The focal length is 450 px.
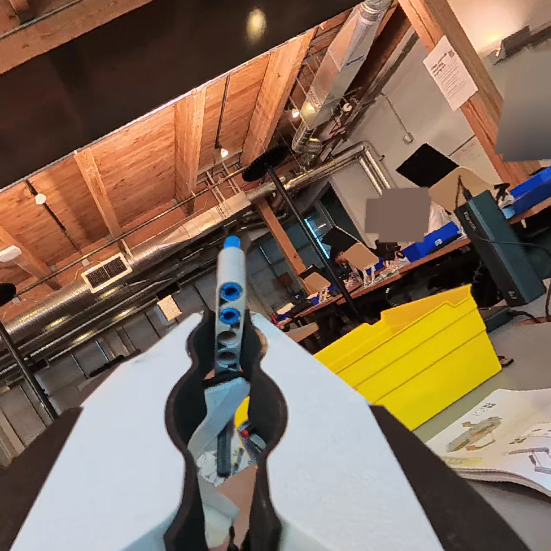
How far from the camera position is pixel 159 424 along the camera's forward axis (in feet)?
0.276

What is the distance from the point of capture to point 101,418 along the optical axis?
8.5 cm

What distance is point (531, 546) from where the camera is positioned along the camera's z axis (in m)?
0.242

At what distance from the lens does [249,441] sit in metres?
0.378

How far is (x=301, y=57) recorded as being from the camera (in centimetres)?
532.5

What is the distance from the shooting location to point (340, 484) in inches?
2.88

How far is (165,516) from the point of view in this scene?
0.211 ft
